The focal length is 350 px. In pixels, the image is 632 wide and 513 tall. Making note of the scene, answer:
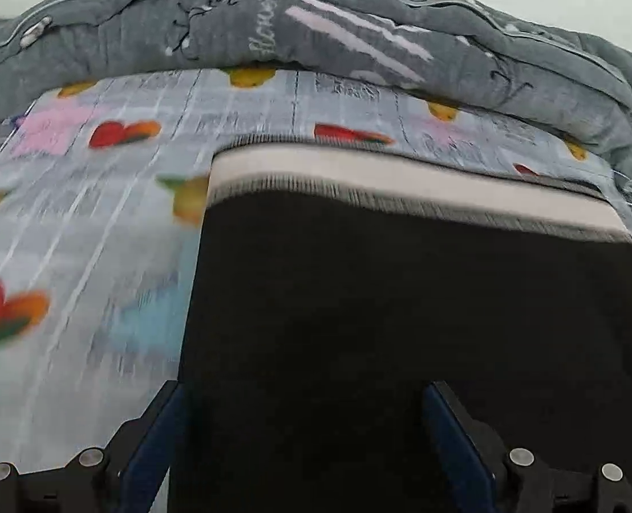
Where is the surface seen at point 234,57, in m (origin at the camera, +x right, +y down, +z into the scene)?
(-0.098, -0.252, 0.384)

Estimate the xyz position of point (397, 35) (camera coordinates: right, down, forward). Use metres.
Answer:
(0.097, -0.265, 0.350)

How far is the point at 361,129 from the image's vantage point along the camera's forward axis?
0.356m

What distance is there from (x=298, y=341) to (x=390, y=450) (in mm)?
51

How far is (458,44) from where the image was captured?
0.357 m

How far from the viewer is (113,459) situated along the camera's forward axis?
63 mm

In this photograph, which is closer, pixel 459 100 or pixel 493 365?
pixel 493 365

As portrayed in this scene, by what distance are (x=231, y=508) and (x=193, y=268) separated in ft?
0.444

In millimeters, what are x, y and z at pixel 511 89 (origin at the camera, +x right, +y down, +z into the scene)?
(256, -227, 375)

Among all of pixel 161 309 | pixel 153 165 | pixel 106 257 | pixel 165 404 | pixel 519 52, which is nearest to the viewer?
pixel 165 404

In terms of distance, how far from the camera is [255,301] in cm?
13.5

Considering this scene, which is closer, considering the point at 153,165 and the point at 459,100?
the point at 153,165

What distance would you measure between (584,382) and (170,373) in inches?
7.78

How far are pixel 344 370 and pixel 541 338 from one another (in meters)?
0.096

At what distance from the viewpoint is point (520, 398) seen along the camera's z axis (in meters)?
0.118

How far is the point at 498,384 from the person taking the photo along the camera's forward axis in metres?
0.121

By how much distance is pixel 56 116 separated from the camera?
12.77 inches

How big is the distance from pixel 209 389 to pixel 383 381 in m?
0.061

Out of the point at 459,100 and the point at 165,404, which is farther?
the point at 459,100

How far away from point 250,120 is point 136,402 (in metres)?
0.294

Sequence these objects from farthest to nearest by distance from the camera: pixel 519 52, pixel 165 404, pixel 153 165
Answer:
pixel 519 52 > pixel 153 165 > pixel 165 404

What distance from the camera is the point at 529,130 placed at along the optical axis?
0.429 meters

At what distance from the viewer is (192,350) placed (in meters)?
0.122
